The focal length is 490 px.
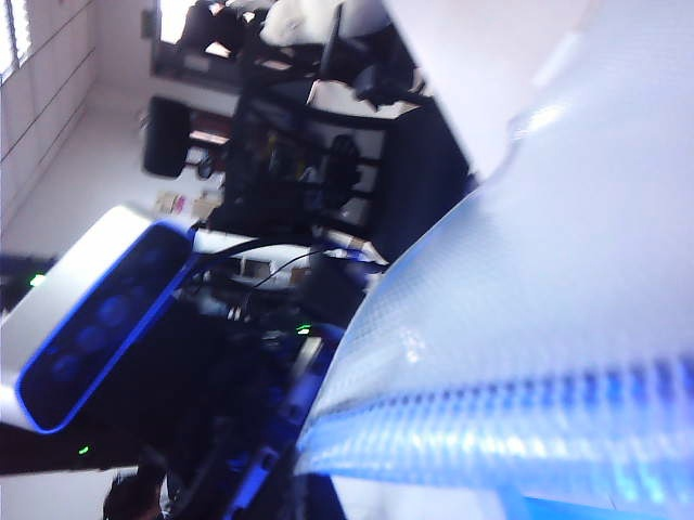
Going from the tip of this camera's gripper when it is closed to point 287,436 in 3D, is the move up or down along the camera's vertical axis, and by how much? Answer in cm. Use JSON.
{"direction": "down", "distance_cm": 3.0}

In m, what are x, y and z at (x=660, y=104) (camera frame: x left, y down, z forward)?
(-0.151, -0.076, 0.243)

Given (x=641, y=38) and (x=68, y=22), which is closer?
(x=641, y=38)

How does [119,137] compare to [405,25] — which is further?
[119,137]

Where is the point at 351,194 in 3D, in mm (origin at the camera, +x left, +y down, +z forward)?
(5, -222, 1705)

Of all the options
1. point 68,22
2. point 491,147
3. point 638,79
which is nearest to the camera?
point 638,79

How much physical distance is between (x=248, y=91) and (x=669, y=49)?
1.451 m

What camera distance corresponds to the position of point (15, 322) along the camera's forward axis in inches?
5.12

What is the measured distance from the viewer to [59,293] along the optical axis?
135 millimetres

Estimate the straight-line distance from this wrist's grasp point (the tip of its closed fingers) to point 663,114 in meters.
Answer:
0.238

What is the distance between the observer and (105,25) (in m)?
4.345

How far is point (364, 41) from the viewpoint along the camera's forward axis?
5.314 feet

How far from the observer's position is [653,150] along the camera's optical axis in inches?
8.89

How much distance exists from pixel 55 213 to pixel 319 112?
10.113 ft

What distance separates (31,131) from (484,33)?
13.829ft

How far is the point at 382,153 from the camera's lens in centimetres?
168.3

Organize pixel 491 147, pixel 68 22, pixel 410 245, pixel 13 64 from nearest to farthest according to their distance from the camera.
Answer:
1. pixel 491 147
2. pixel 410 245
3. pixel 13 64
4. pixel 68 22

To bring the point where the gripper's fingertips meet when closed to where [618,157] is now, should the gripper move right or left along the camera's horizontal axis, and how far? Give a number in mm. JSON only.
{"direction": "right", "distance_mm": 135}

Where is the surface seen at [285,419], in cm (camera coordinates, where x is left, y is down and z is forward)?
(2.6, 6.2, 18.9)

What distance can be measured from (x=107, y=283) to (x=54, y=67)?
4596mm

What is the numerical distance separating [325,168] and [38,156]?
3.280 meters

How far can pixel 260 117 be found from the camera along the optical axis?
1591 mm

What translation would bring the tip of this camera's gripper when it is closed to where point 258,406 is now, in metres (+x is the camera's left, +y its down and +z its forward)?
(0.027, 0.020, 0.094)

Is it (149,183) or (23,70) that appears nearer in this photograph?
(23,70)

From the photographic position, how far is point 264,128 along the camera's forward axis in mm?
1609

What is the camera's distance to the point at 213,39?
1920mm

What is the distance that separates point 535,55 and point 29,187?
14.331 feet
